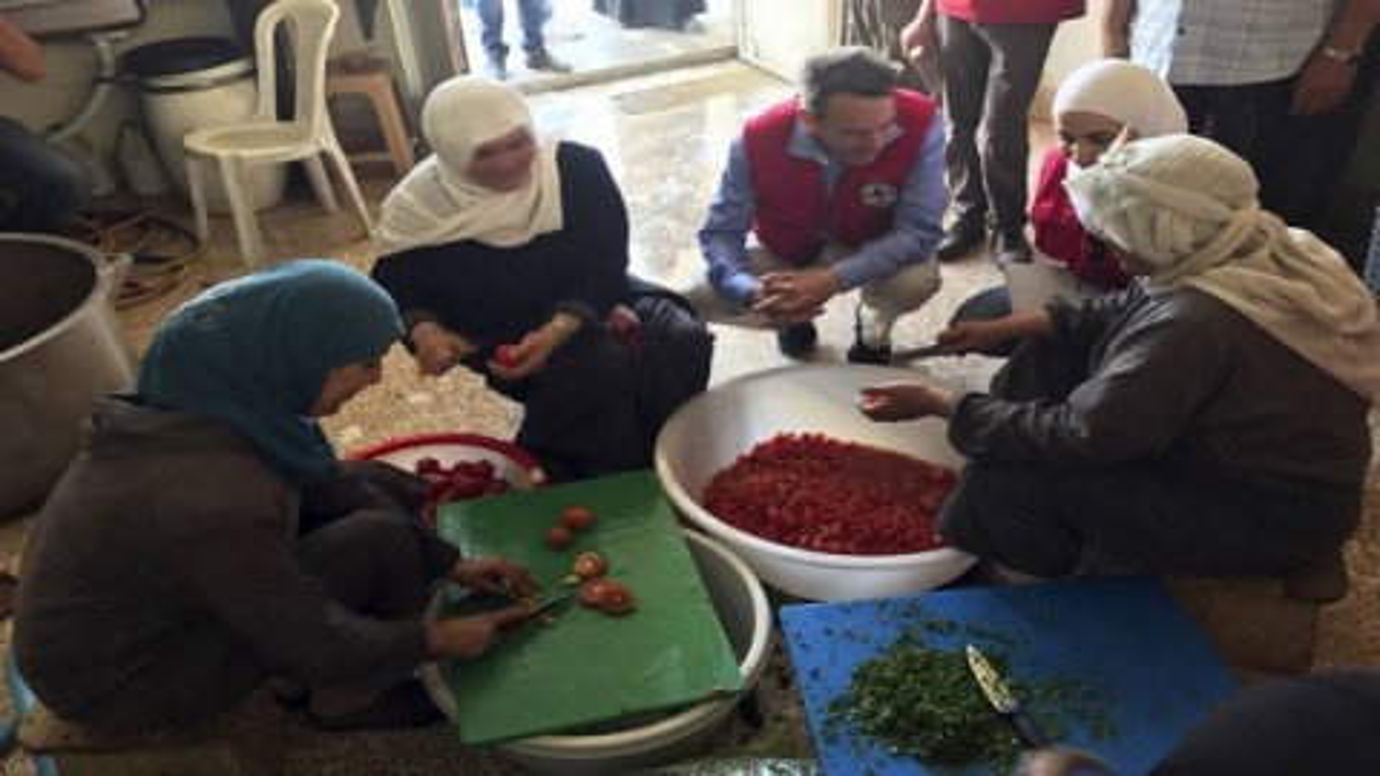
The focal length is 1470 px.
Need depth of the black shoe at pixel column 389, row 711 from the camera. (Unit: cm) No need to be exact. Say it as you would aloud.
two hundred twelve centimetres
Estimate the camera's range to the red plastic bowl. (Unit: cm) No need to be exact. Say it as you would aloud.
two hundred fifty-two centimetres
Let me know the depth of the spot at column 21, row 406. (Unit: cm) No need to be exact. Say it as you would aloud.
two hundred fifty-one centimetres
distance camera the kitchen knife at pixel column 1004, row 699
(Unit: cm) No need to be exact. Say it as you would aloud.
one hundred eighty-nine centimetres
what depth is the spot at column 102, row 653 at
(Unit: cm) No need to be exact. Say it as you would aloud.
one hundred eighty-one centimetres
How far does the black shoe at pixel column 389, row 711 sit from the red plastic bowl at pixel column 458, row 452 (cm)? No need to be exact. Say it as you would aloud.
fifty-four centimetres
